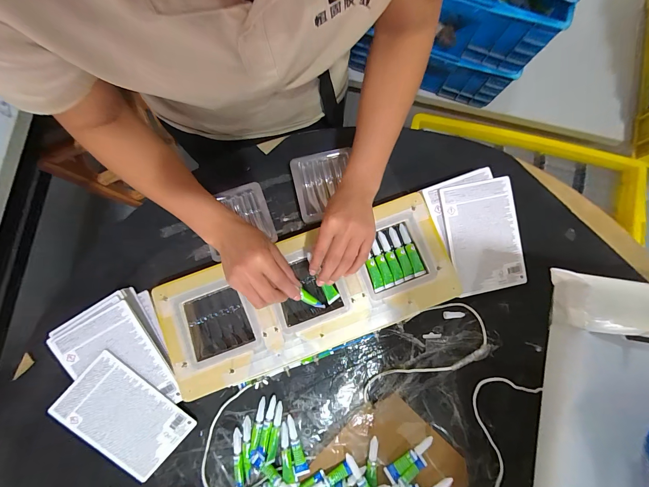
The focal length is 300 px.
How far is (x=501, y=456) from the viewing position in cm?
43.4

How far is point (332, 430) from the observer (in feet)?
1.433

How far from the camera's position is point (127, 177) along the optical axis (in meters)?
0.362

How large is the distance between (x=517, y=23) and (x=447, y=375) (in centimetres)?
59.8

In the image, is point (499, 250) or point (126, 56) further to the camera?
point (499, 250)

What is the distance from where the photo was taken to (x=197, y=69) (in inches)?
10.72

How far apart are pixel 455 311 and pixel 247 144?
0.440m

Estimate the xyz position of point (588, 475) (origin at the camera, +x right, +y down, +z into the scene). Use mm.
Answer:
(259, 226, 289)

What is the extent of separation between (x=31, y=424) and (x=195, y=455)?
235 millimetres

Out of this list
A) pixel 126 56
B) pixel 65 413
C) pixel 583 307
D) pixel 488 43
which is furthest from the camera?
pixel 488 43

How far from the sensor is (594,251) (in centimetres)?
48.0

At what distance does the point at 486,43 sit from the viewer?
1.819 feet

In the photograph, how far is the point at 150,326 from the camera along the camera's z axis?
1.460 ft

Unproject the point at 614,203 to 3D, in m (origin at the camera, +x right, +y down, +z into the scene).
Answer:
(0.707, -0.096, 0.719)

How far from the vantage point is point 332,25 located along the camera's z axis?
27.4 cm

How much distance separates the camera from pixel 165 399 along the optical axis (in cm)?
42.8

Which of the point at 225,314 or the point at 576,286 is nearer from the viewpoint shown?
the point at 576,286

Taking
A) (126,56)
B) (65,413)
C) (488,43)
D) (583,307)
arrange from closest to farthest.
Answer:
(126,56), (583,307), (65,413), (488,43)

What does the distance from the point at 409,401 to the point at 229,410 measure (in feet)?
0.888

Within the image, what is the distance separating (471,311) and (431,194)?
0.194 m

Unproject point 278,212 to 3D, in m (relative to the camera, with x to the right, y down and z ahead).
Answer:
(-0.075, -0.051, 0.485)

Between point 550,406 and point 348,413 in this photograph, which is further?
point 348,413

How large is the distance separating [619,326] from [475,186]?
238mm
